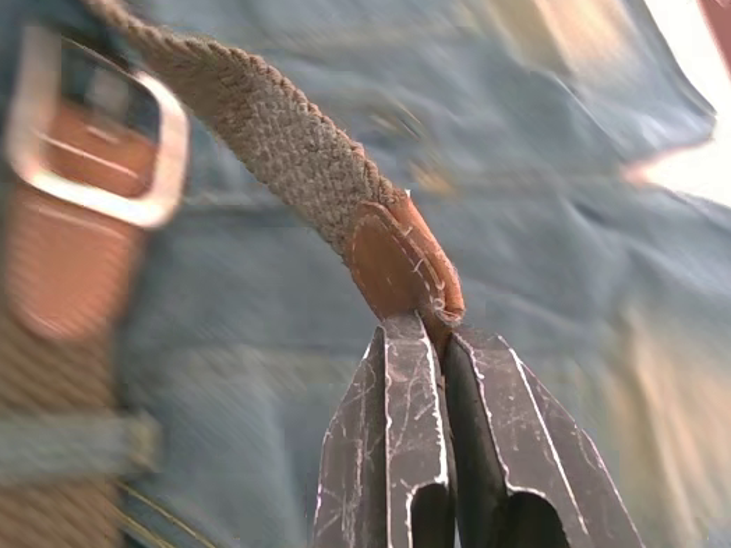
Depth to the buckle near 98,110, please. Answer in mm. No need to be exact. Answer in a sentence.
The camera is 165 mm from the buckle near 98,110.
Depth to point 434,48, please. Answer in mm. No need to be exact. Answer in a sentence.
The camera is 267 mm from point 434,48.
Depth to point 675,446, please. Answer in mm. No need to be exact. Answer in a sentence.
The camera is 265 mm from point 675,446.
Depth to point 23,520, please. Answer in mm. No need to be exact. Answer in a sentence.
The camera is 127 mm from point 23,520.
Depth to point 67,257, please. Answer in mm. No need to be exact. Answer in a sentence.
The camera is 148 mm from point 67,257.
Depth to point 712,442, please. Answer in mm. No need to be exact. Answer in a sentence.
The camera is 280 mm from point 712,442.
